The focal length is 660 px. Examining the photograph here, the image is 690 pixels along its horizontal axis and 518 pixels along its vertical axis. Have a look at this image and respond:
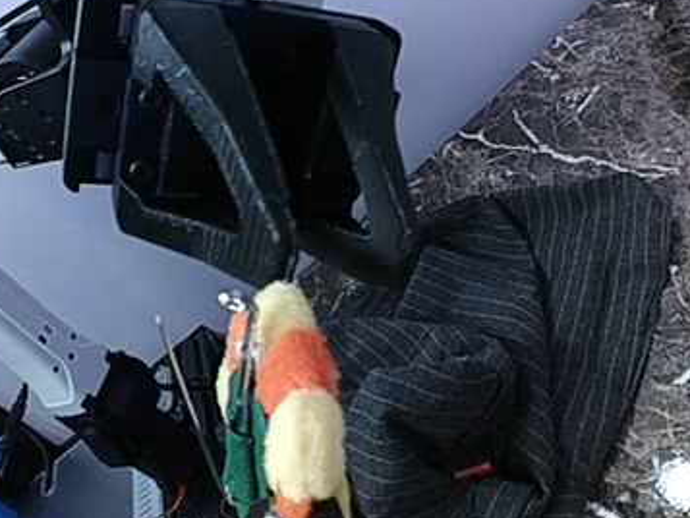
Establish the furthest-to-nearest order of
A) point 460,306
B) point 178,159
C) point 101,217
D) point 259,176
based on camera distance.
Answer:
point 101,217
point 460,306
point 178,159
point 259,176

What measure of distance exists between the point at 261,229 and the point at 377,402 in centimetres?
21.3

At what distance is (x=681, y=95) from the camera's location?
51.3 centimetres

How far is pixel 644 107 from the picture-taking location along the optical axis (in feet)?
1.763

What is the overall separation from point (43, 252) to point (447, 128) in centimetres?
48.9

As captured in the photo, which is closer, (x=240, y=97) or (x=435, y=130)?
(x=240, y=97)

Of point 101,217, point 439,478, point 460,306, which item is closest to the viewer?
point 439,478

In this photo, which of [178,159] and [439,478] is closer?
[178,159]

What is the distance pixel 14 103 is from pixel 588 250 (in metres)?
0.382

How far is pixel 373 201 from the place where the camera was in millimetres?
154

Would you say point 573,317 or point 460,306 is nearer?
point 573,317

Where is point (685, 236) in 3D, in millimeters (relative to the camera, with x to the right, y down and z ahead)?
(241, -11, 429)

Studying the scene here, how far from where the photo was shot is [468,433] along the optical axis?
36.2cm

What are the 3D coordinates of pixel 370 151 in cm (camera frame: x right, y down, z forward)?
(0.6, -2.6, 15.7)

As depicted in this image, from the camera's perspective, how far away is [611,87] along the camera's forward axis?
585 mm

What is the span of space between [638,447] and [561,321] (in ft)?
0.344

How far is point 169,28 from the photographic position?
15.7 cm

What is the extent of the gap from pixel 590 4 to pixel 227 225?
743 mm

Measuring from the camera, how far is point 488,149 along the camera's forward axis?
0.661 m

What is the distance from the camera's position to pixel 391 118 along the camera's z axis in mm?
163

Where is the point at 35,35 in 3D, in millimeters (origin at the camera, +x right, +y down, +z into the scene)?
(-141, -100, 267)

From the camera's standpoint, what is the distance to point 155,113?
0.172 metres

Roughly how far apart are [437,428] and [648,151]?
1.016 feet
